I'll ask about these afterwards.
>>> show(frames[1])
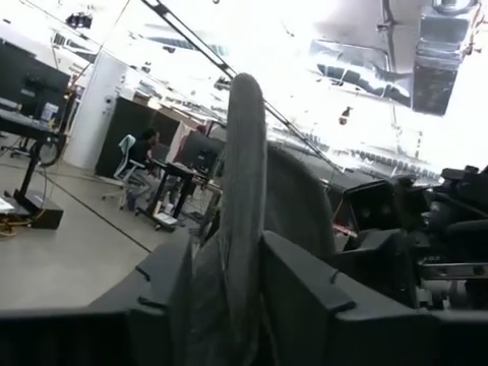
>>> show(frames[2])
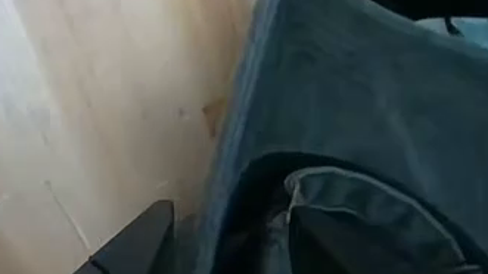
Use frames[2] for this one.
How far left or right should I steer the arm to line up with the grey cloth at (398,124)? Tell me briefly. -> About 0.066 m to the right, I think.
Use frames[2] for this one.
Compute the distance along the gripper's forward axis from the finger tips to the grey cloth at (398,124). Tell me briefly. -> 0.074 m from the fingertips.
